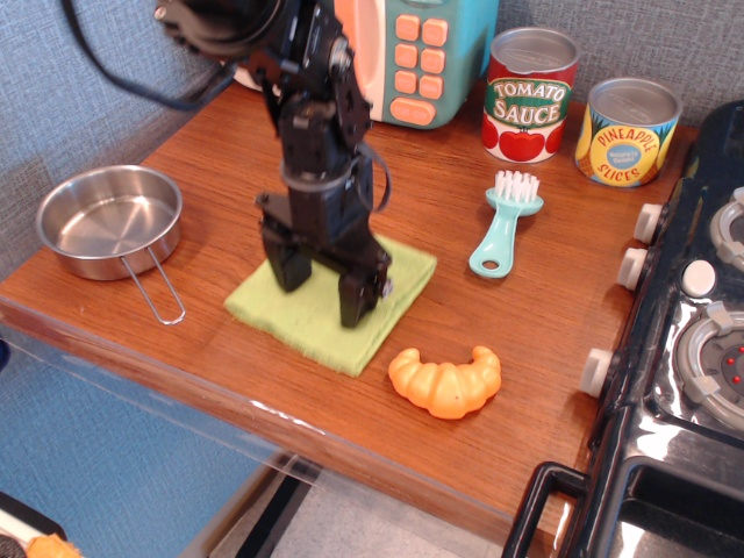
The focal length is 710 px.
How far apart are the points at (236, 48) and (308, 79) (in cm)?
5.1
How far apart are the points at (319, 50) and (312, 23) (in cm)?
1.1
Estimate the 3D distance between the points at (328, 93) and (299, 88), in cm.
1.4
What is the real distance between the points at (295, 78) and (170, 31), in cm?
5.7
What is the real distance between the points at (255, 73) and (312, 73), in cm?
3.0
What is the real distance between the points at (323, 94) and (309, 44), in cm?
3.2
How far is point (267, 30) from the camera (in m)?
0.261
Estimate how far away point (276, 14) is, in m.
0.260
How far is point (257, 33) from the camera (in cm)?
26.2
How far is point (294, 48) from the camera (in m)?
0.300
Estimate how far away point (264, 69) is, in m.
0.310
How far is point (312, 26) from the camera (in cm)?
30.4
